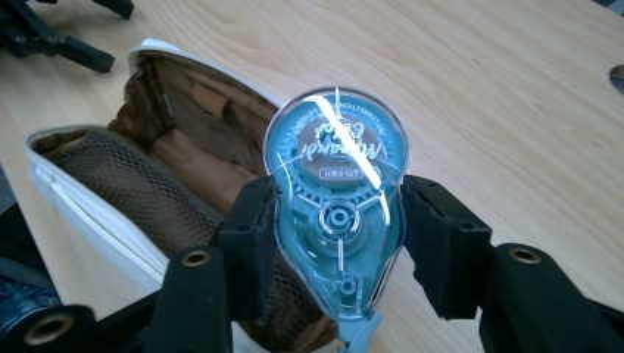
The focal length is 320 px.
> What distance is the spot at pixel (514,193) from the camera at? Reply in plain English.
Approximately 262 millimetres.
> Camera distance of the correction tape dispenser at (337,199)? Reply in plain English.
It's roughly 88 millimetres from the lens.
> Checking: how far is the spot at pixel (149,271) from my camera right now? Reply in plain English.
Its depth is about 154 millimetres.
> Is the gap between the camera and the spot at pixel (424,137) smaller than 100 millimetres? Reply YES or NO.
NO.
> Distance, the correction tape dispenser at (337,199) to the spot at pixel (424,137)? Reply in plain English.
Best guess: 223 millimetres.
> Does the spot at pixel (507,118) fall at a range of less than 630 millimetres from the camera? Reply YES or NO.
YES.
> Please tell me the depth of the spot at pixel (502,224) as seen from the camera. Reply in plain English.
Depth: 250 millimetres.
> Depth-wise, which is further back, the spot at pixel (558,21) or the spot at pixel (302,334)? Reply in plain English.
The spot at pixel (558,21) is more distant.
